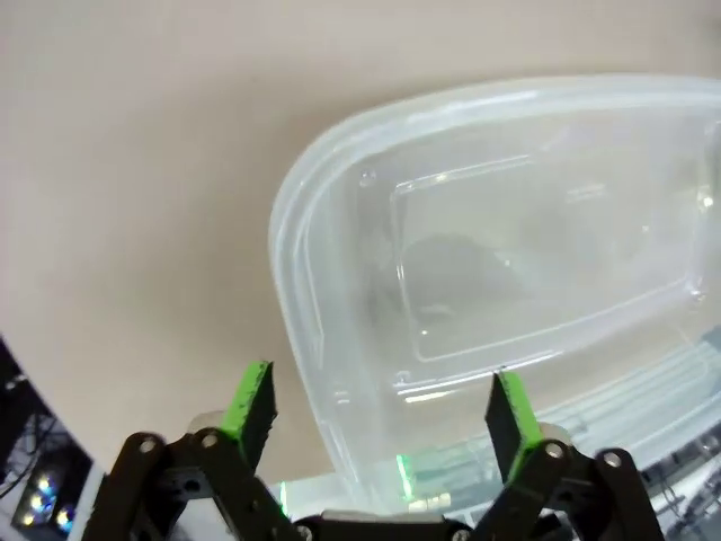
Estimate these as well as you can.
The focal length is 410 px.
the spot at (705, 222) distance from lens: 9 inches.
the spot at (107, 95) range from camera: 6 inches.
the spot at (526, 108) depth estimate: 7 inches.
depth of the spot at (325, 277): 9 inches.
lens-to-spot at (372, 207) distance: 8 inches.
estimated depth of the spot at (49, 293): 8 inches.
